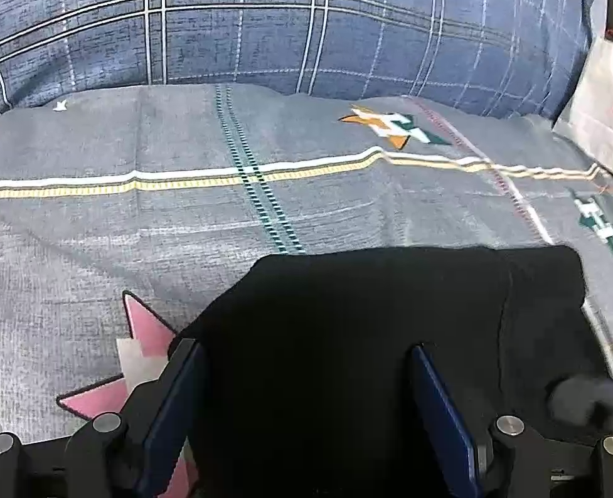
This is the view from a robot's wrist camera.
The camera sees the surface at x=580, y=389 at a depth of 123 millimetres.
Relative to the camera, the surface at x=59, y=372 sits at a depth of 133 millimetres.
From where the picture was taken, the surface at x=175, y=248 is about 191 millimetres away.
The z-distance from the camera to the surface at x=507, y=165 is 360 millimetres.
Measured from the camera, the farther of the surface at x=360, y=85 and the surface at x=117, y=56 is the surface at x=360, y=85.
The camera is separated from the surface at x=151, y=391 by 87 millimetres.
Straight-line distance, the surface at x=117, y=56 to the surface at x=59, y=372: 273 millimetres.
